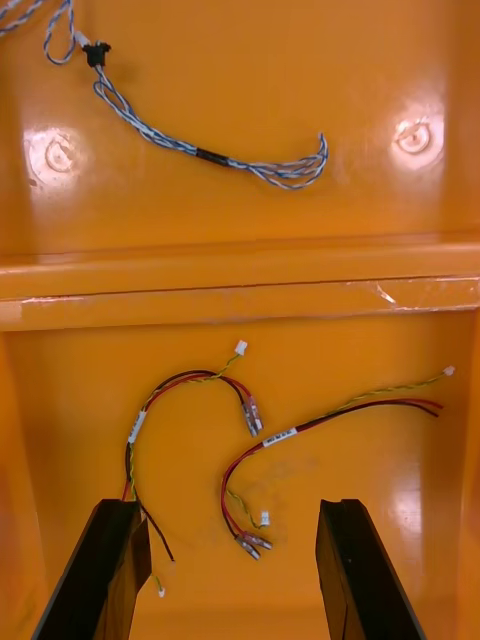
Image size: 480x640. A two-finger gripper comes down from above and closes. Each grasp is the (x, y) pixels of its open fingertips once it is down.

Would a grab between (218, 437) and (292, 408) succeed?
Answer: Yes

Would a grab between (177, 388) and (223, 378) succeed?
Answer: No

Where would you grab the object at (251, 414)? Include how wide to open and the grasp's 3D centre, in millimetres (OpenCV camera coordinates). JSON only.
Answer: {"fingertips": [[229, 422], [275, 408]], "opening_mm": 31, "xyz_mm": [14, 63, 259]}

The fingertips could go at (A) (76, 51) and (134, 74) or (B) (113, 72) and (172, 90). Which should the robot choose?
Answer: A

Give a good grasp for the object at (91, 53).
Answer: [[79, 21], [125, 123]]

